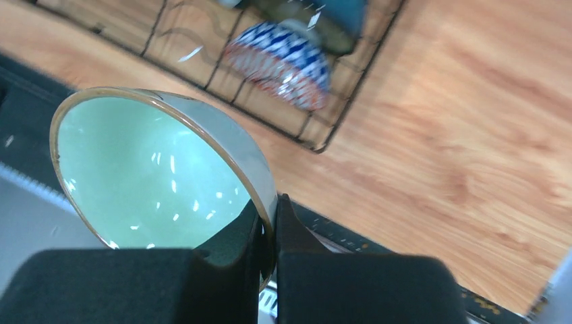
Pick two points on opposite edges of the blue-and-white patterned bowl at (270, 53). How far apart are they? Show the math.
True span ≈ 9.7 cm
Opposite edges: (236, 37), (328, 86)
Apparent span = √((328 − 236)² + (86 − 37)²) = 104 px
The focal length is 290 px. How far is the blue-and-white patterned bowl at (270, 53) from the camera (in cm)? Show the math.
Depth = focal length × true span ÷ apparent span = 290 × 9.7 ÷ 104 = 27.0 cm
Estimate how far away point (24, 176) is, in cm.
41.2
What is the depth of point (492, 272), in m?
0.379
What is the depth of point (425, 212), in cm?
37.6
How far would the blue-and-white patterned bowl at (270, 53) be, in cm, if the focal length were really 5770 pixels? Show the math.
Depth = focal length × true span ÷ apparent span = 5770 × 9.7 ÷ 104 = 538.2 cm
